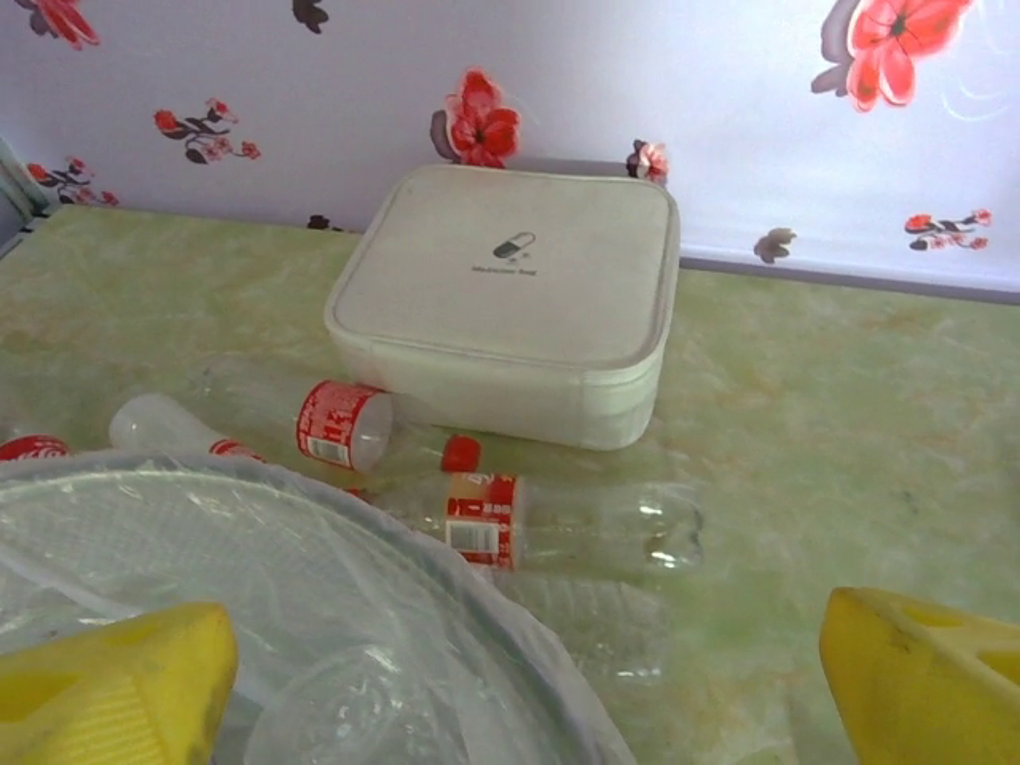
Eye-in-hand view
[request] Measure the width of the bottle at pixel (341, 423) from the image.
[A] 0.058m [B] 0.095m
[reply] [A]
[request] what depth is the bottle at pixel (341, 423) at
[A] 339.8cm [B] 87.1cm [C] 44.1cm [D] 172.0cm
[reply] [C]
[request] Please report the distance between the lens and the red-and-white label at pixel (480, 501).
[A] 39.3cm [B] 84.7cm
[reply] [A]
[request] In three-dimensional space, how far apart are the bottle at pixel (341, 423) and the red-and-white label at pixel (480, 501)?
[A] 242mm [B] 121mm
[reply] [B]
